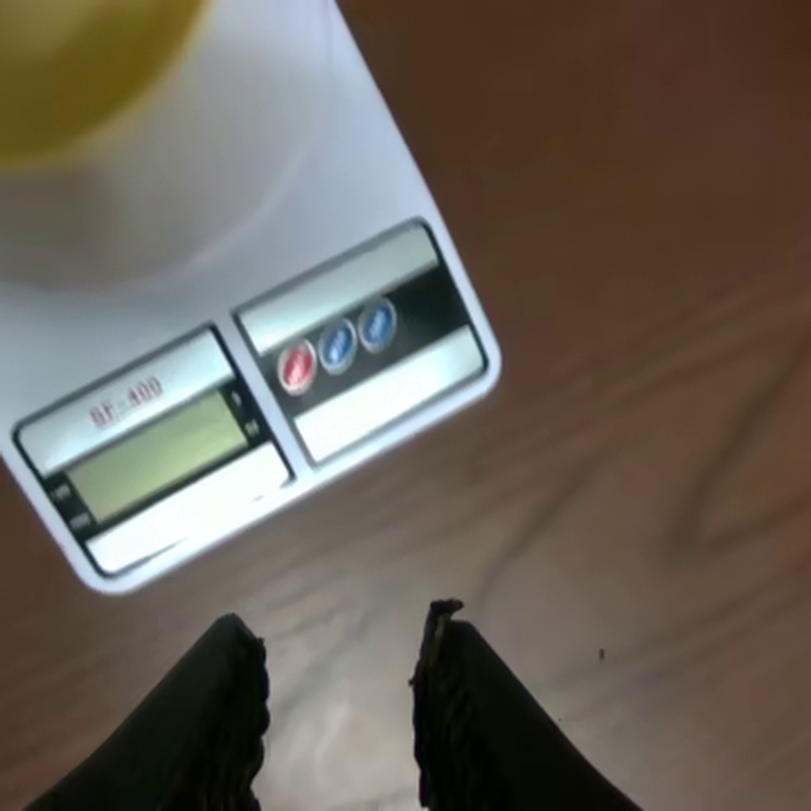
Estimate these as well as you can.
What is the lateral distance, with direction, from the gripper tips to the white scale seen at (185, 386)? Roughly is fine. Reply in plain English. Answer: Something like 5 cm to the left.
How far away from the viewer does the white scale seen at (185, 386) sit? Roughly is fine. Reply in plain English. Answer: About 22 cm from the camera.
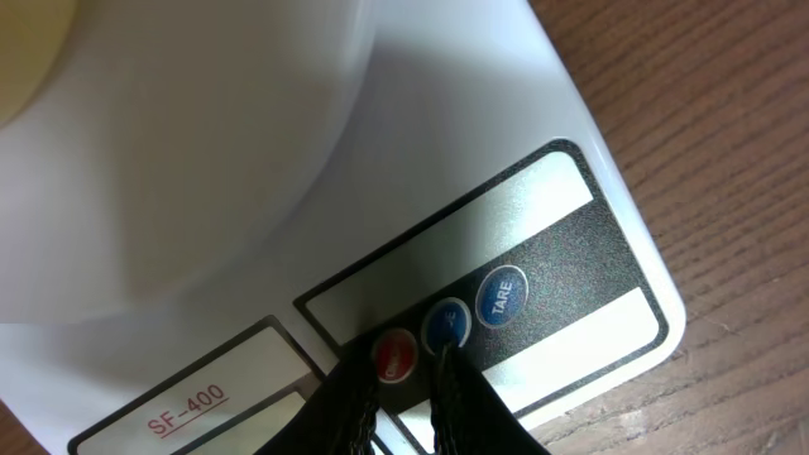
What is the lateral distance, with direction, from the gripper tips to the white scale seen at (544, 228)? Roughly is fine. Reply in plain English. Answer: Something like 3 cm to the right.
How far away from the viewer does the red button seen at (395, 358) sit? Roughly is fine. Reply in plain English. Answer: About 10 cm from the camera.
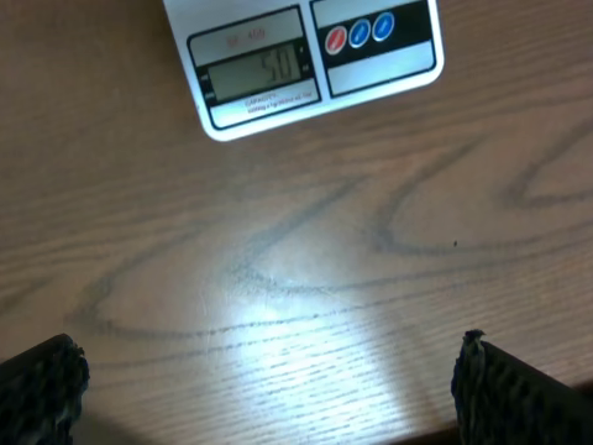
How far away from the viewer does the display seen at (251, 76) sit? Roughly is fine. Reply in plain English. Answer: About 23 cm from the camera.
